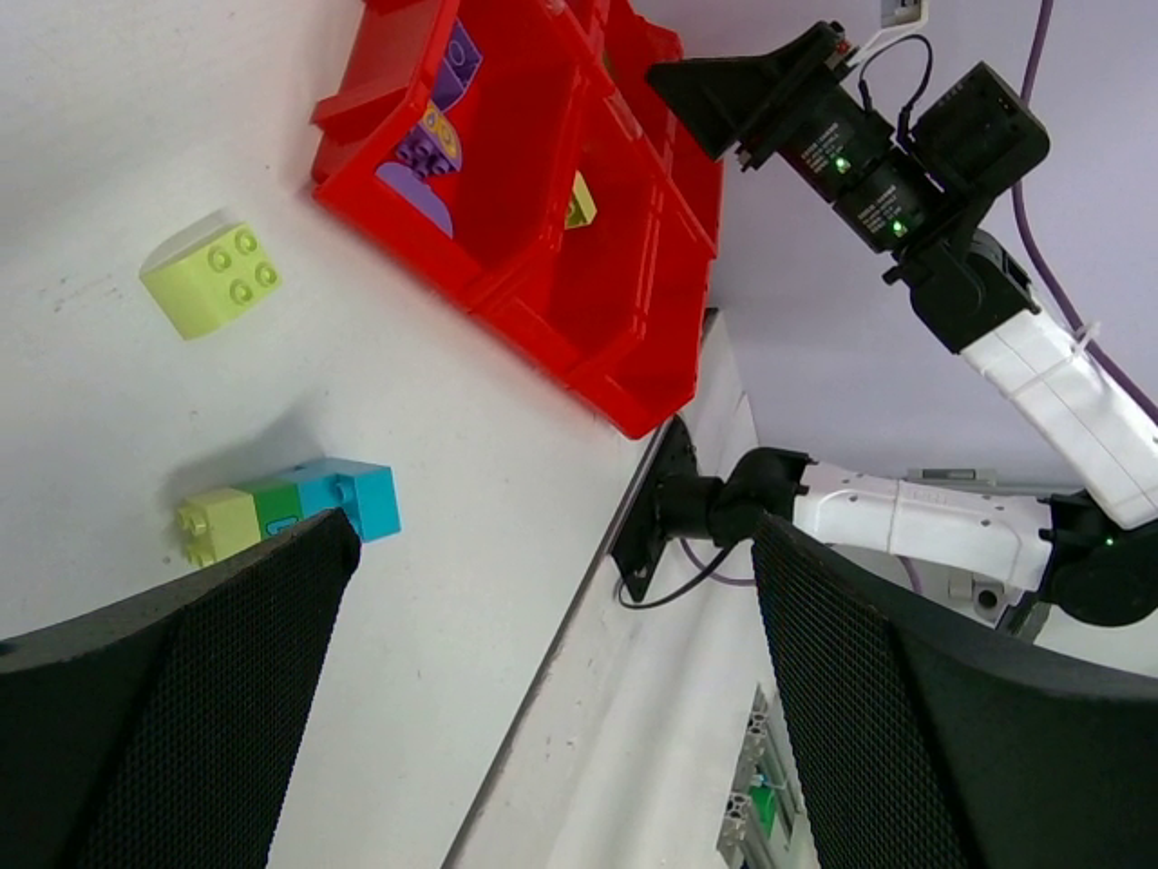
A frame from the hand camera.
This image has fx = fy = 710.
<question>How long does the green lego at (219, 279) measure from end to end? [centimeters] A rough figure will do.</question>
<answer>Around 5cm</answer>
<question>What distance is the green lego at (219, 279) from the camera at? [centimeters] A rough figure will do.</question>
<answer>Around 30cm</answer>
